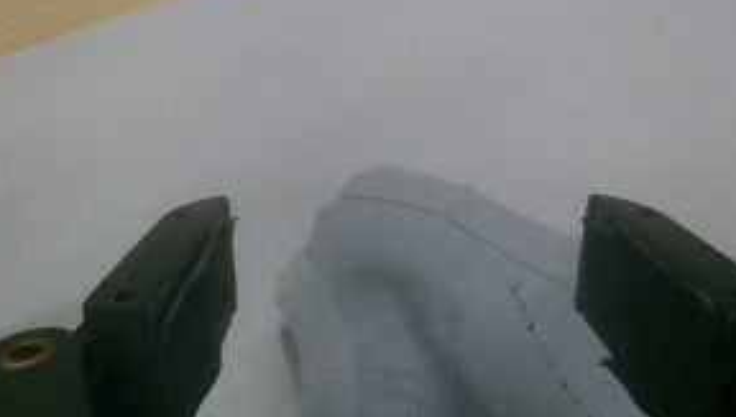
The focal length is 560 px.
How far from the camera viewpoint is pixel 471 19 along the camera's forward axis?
0.260 metres

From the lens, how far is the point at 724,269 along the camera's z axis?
0.248 feet

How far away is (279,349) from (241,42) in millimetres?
133

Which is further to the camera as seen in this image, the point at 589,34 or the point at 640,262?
the point at 589,34

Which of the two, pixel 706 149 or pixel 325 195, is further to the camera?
pixel 706 149

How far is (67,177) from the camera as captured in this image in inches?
8.29

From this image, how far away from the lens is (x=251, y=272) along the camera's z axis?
0.674 ft

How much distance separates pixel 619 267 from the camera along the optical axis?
89 millimetres

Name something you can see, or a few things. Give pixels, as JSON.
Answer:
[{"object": "ribbed hem", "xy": [330, 387]}]

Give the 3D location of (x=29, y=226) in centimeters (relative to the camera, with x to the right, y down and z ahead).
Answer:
(-12.6, 0.7, 20.2)

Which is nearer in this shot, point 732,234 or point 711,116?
point 732,234

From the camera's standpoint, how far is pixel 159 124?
0.731 ft

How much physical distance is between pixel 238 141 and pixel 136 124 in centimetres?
4.2

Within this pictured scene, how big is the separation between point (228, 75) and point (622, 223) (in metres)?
0.185

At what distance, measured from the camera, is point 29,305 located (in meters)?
0.192

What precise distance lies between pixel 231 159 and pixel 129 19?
0.083 meters

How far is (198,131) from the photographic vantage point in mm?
224

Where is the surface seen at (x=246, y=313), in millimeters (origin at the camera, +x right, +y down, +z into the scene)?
(-44, 38, 200)
